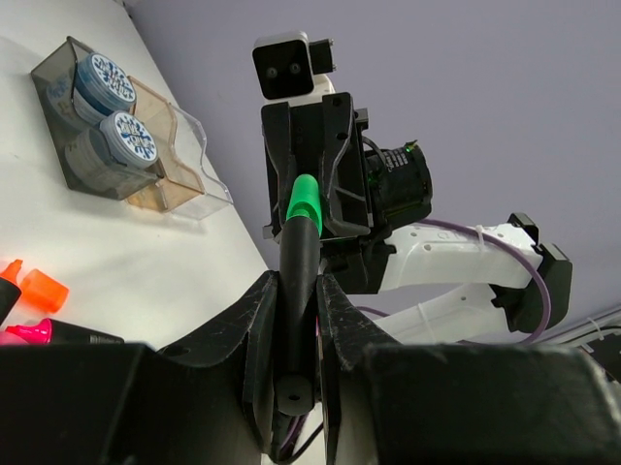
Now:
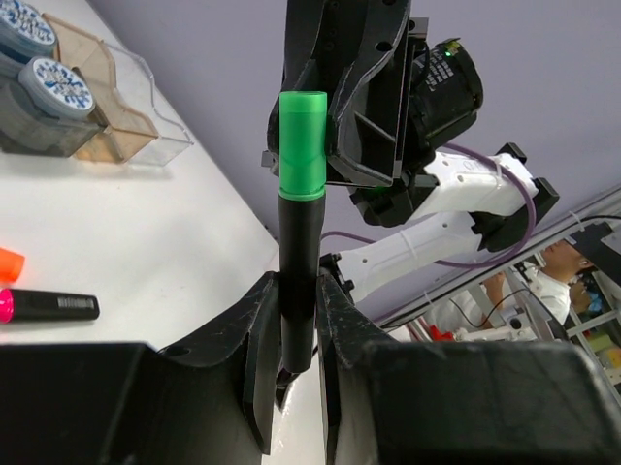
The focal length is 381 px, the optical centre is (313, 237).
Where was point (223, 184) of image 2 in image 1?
[249, 245]
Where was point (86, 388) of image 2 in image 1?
on the gripper
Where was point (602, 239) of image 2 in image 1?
[620, 351]
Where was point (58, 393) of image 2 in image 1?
on the gripper
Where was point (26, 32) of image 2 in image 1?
[114, 89]
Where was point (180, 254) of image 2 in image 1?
[203, 308]
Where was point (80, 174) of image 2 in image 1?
[126, 218]
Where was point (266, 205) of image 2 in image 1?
hidden
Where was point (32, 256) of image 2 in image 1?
[74, 289]
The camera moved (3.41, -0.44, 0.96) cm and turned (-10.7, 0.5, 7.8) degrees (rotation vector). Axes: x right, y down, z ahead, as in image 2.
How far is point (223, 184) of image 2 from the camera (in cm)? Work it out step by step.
Same point in image 1: (249, 245)
Lens distortion: small
With the camera's turn undone = (249, 245) rotated by (10.7, -0.5, -7.8) degrees = (242, 182)
Shift in x = 242 - 223 = 19 px
Pixels from centre = 242 - 313 = -71 px
Depth = (focal length * move right - pixels from centre * move ahead) / shift = (381 * 3.41 - (-71) * 0.96) / 19 = (1299.21 - (-68.16)) / 19 = 1367.37 / 19 = 72.0 cm
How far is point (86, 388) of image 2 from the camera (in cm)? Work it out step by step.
Same point in image 1: it moves with the camera, so can't triangulate
Depth by eye ~ 3.2 cm
